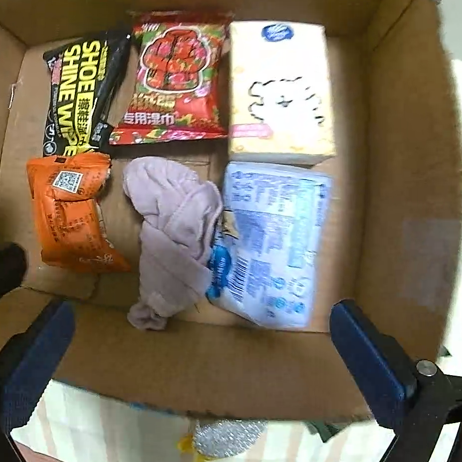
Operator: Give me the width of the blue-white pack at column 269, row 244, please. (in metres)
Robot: 0.053 metres
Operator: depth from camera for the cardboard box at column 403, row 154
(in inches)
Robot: 6.0 inches
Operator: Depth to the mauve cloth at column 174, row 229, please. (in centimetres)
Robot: 18.8 centimetres
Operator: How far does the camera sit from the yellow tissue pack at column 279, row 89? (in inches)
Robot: 6.8 inches
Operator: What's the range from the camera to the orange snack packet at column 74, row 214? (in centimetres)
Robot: 19.2 centimetres
